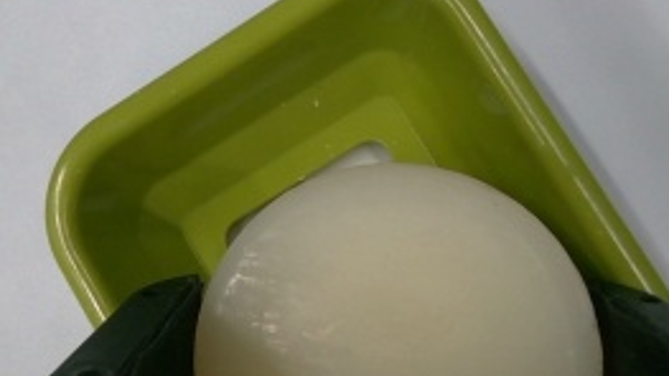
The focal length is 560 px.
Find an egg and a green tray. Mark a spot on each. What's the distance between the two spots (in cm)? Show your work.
Egg: at (398, 359), depth ≈ 7.6 cm
Green tray: at (370, 64), depth ≈ 11.9 cm
Difference in the image plane ≈ 5.7 cm
Depth difference = 11.9 - 7.6 = 4.3 cm
Straight-line distance = √(difference in the image plane² + depth difference²) = √(5.7² + 4.3²) = 7.1 cm
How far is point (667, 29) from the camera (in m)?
0.128
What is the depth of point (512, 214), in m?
0.079
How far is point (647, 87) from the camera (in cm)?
12.8
